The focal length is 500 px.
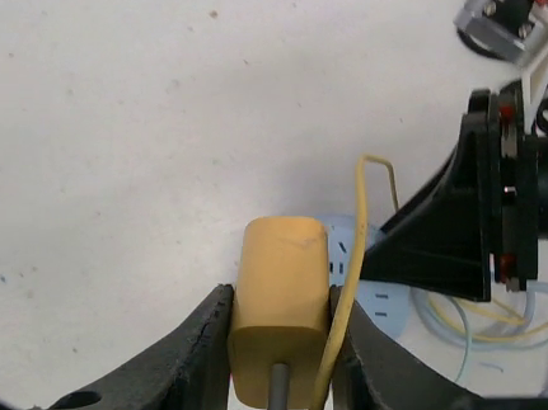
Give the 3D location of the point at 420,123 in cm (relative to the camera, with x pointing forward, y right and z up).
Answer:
(43.0, 12.9, 7.2)

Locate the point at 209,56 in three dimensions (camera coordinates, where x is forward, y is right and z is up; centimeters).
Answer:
(39.5, -5.0, 11.7)

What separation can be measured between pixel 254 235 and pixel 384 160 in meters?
0.286

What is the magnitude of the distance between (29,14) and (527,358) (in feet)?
1.553

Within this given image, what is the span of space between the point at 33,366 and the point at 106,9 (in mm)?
258

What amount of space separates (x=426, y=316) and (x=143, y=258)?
0.729ft

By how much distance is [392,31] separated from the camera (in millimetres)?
445

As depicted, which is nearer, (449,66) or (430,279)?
(430,279)

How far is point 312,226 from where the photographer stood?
0.482 feet

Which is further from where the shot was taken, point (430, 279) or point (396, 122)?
point (396, 122)

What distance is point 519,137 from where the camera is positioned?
0.220 metres

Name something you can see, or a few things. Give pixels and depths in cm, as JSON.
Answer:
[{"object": "rounded yellow plastic plug", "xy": [280, 283], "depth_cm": 13.1}]

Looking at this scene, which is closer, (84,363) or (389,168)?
(84,363)

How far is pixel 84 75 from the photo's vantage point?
36.7 centimetres

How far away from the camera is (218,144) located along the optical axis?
1.246 feet

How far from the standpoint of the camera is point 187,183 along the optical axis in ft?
1.203

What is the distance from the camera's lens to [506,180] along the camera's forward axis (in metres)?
0.240

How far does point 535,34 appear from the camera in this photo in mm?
214
